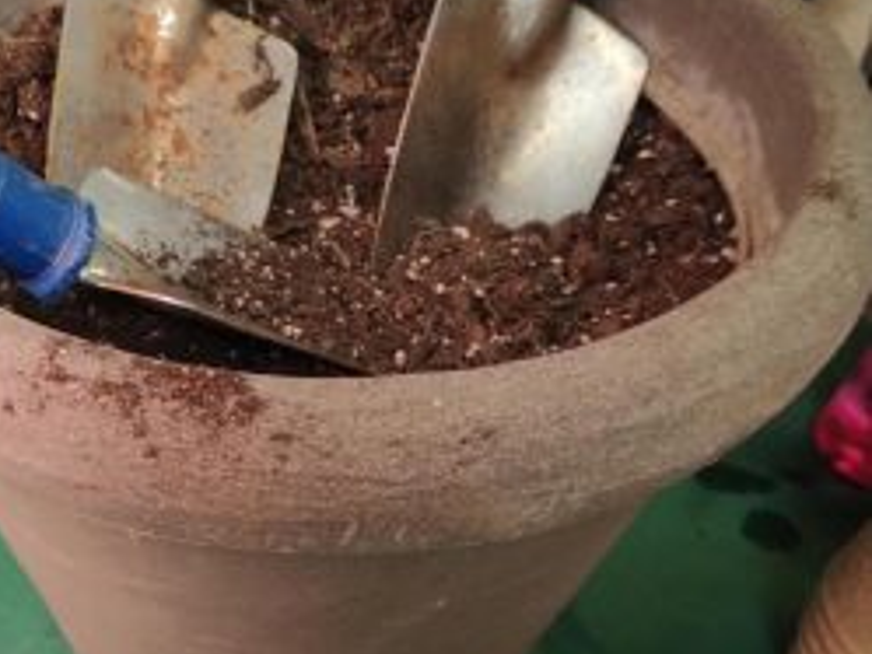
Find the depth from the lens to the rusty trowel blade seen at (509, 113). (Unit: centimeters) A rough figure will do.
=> Looks like 60 centimeters.
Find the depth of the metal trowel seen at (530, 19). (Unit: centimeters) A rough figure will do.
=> Looks like 59 centimeters.
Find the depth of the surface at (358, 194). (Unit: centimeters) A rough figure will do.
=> Looks like 60 centimeters.
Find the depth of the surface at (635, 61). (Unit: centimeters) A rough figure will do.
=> Looks like 59 centimeters.
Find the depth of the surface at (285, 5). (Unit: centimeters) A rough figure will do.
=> Looks like 62 centimeters.
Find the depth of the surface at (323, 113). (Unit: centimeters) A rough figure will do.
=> Looks like 62 centimeters.
